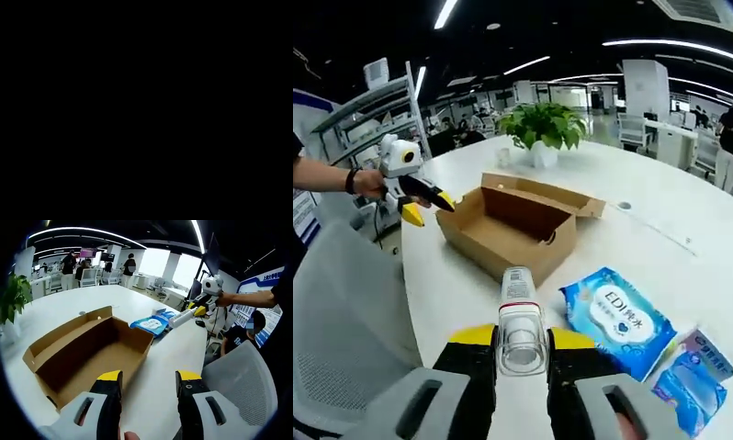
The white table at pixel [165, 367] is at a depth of 30 cm.
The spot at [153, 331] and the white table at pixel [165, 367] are 15 cm apart.
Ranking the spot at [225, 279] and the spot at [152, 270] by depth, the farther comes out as the spot at [152, 270].
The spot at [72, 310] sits 40 cm from the camera.
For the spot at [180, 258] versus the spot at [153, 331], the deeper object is the spot at [180, 258].
